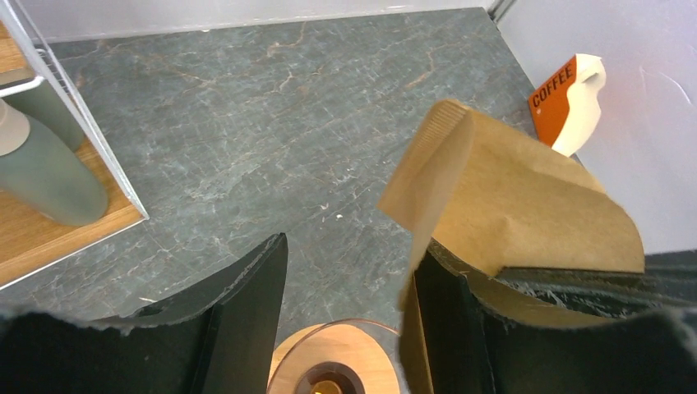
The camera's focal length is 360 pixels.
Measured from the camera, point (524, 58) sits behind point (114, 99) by 29.7 cm.
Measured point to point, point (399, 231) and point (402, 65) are 31.6 cm apart.
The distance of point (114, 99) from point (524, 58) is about 76.9 cm.
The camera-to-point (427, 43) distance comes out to 68.1 cm.
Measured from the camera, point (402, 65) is 63.9 cm away.
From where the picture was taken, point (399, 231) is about 51.2 cm away.
